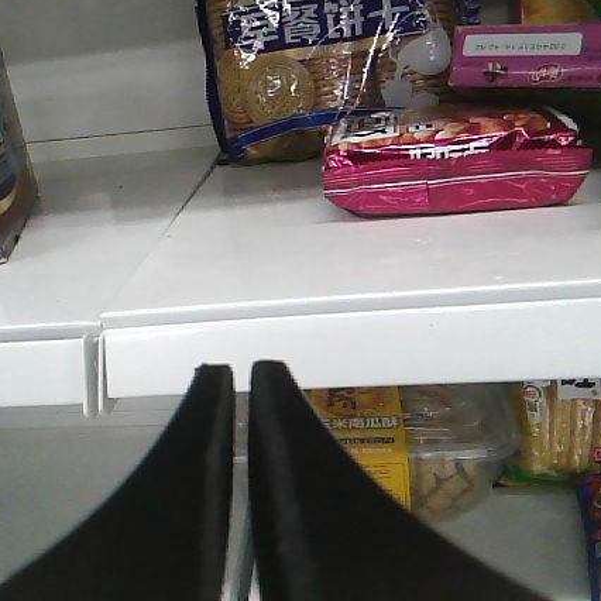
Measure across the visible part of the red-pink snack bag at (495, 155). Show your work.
Actual size ≈ 12.0 cm
Edges: (325, 165), (590, 151)
Size in pixels = √((590 - 325)² + (165 - 151)²) = 265 px
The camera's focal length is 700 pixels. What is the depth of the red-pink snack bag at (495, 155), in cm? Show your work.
Distance from the camera = focal length · actual size / size in pixels = 700 · 12.0 / 265 = 31.7 cm
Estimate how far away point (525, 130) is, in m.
0.333
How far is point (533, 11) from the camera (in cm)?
49.6
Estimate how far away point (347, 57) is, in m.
0.486
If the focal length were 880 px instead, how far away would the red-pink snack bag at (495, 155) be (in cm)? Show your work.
Distance from the camera = focal length · actual size / size in pixels = 880 · 12.0 / 265 = 39.8 cm
